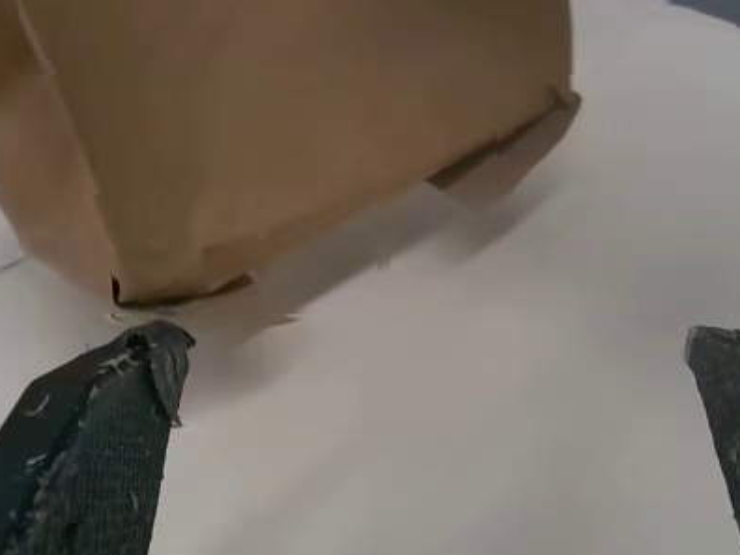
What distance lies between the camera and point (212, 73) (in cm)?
19.6

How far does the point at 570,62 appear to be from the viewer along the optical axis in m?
0.293

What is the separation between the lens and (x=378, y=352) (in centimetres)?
27.5

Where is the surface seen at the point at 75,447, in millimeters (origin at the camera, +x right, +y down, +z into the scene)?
(-27, 16, 68)

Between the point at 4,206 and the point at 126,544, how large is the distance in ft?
0.544

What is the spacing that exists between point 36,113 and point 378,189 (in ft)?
0.345

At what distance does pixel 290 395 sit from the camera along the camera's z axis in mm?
255

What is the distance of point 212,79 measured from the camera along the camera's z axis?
19.7 cm

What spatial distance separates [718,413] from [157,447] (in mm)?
72

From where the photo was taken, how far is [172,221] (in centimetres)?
19.6

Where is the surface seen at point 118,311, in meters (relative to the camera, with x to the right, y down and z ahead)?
(-0.065, 0.009, 0.193)

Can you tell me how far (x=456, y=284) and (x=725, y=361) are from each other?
0.217 metres

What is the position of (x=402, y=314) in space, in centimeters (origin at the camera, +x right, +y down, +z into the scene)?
(1.3, 1.5, 29.2)

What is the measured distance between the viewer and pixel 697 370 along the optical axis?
10.2 cm

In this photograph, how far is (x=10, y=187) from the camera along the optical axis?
20.7cm

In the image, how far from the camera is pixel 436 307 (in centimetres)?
29.6

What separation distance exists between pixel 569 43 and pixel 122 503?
0.261m
